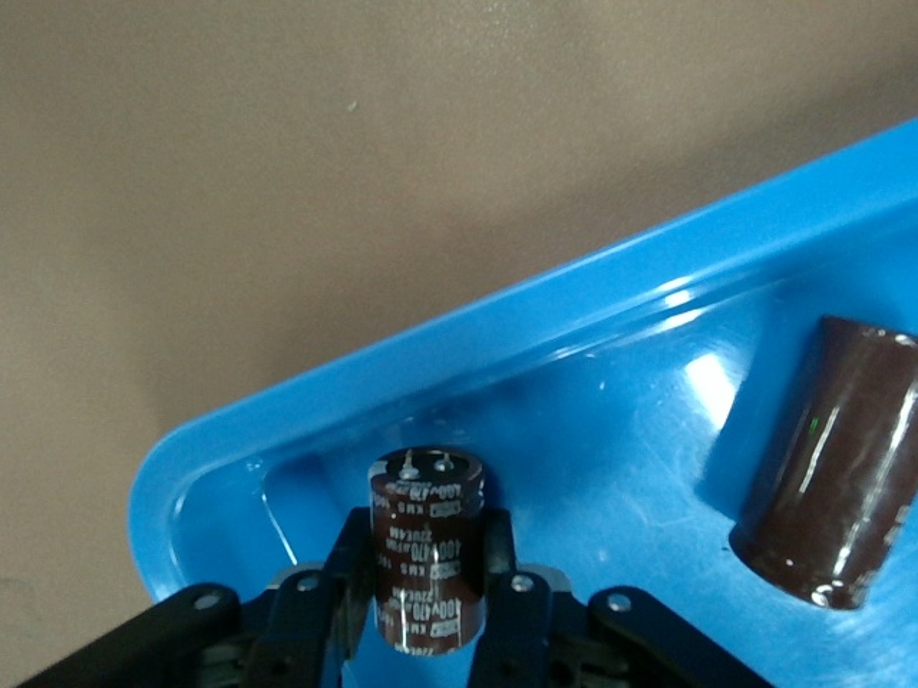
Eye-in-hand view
Q1. how big is the capacitor lengthwise
(Unit: cm) A rough figure will do. Format: JSON
A1. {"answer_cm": 5}

Q2. how wide the capacitor is? (Unit: cm) A rough figure will do. Format: JSON
A2. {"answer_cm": 3}

Q3. Camera distance of the capacitor? (Unit: cm) A rough figure will do. Format: JSON
A3. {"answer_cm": 13}

